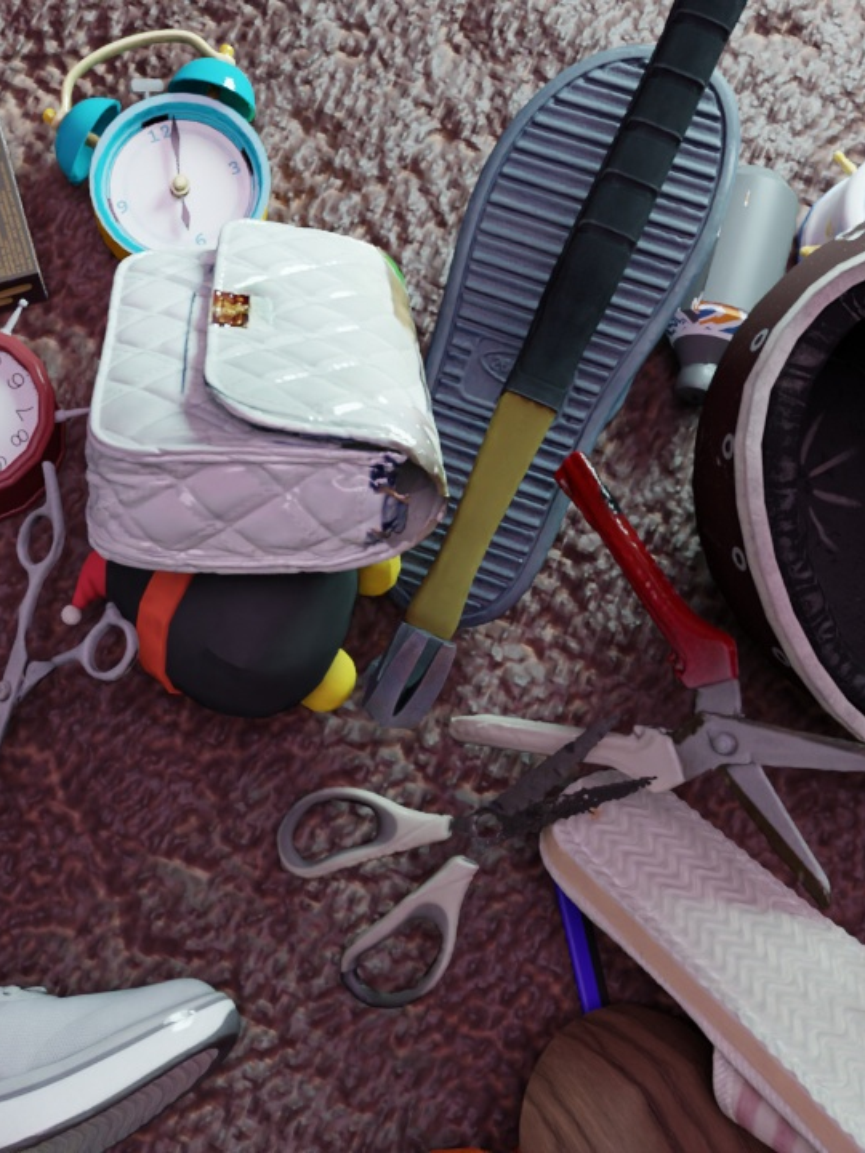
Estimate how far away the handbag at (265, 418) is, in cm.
60.1
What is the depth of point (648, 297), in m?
0.617
